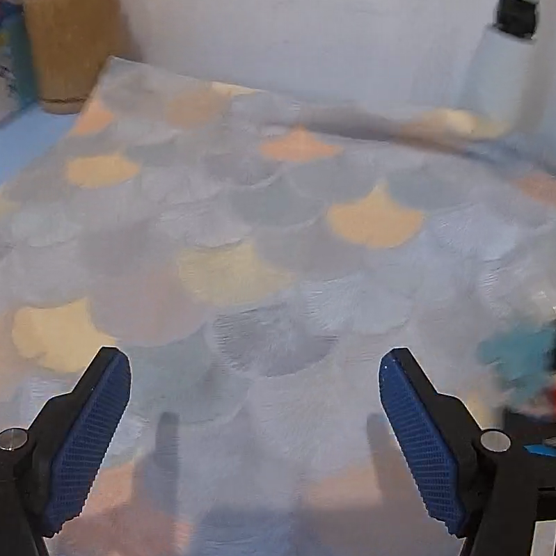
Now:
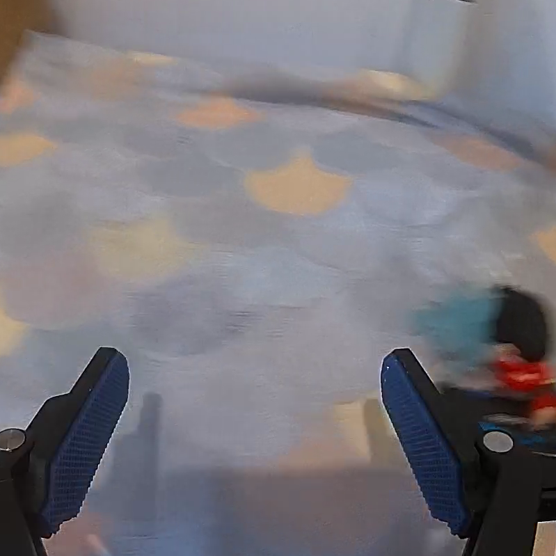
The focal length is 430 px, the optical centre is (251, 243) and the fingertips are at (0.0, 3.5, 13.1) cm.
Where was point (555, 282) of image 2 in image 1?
out of view
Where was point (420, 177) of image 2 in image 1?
[489, 213]
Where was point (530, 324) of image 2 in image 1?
out of view
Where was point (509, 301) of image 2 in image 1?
out of view
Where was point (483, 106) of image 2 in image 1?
[546, 144]
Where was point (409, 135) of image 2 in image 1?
[479, 172]
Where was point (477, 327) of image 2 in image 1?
[538, 357]
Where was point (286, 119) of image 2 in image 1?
[364, 154]
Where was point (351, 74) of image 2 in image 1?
[425, 112]
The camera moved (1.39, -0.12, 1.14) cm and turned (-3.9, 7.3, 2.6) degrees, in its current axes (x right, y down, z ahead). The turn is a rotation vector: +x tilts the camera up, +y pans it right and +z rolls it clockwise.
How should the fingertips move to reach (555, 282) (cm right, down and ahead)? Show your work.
In image 1: out of view, so can't triangulate
Depth by eye ~ 20.8 cm
Right of the camera ~ 18.1 cm
Down from the camera ~ 2.3 cm
From the fingertips = (right, down, depth) - fingertips = (18.1, 2.3, 20.8) - (0.0, 3.5, 13.1) = (18.1, -1.2, 7.7) cm
Between the fingers? no
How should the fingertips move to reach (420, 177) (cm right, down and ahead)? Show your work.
In image 1: (489, 213)
Lens distortion: too large to triangulate
Depth by eye ~ 24.0 cm
Right of the camera ~ 10.1 cm
Down from the camera ~ -3.9 cm
From the fingertips = (right, down, depth) - fingertips = (10.1, -3.9, 24.0) - (0.0, 3.5, 13.1) = (10.1, -7.4, 10.9) cm
Between the fingers? no
